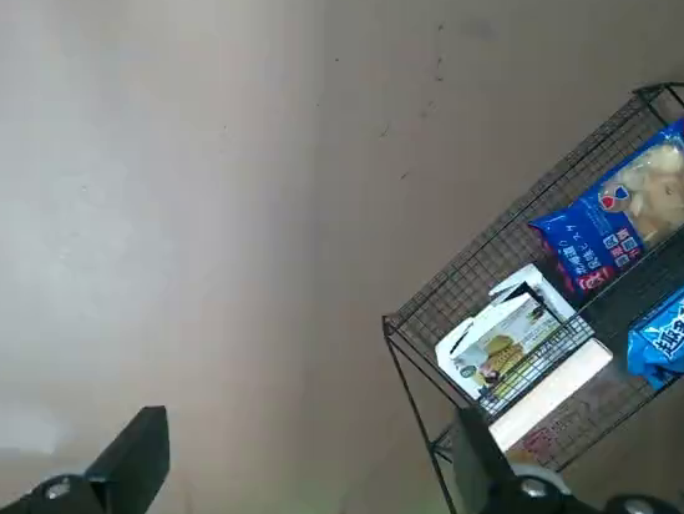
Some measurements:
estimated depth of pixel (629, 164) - 52.2 cm.
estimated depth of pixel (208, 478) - 67.8 cm.
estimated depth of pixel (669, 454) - 62.8 cm.
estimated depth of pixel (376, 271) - 60.2 cm.
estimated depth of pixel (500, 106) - 55.3 cm.
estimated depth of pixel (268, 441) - 66.0 cm.
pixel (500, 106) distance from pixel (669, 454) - 49.8 cm.
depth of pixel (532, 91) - 54.7 cm.
